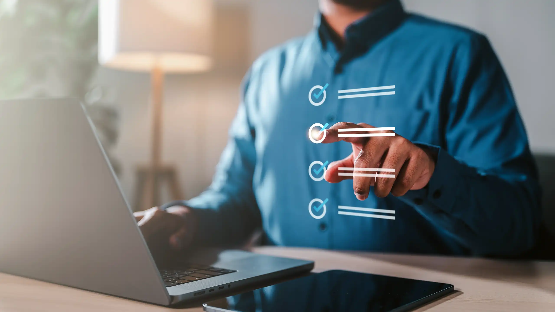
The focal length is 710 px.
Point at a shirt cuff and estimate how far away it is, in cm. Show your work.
Pixel: (438, 183)
Edges: (428, 207), (451, 155)
Apparent span = √((451 - 428)² + (207 - 155)²) = 57 px
Physical span ≈ 7.2 cm
Distance from the camera = focal length · physical span / apparent span = 710 · 7.2 / 57 = 89.7 cm
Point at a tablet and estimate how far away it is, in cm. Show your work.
Pixel: (336, 294)
Edges: (204, 303), (451, 288)
Apparent span = √((451 - 204)² + (303 - 288)²) = 247 px
Physical span ≈ 26.5 cm
Distance from the camera = focal length · physical span / apparent span = 710 · 26.5 / 247 = 76.2 cm
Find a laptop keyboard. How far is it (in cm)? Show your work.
Pixel: (191, 274)
Edges: (162, 277), (236, 271)
Apparent span = √((236 - 162)² + (277 - 271)²) = 74 px
Physical span ≈ 8.9 cm
Distance from the camera = focal length · physical span / apparent span = 710 · 8.9 / 74 = 85.4 cm
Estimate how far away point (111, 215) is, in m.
0.731
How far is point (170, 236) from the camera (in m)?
1.028
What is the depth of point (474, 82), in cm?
102.2
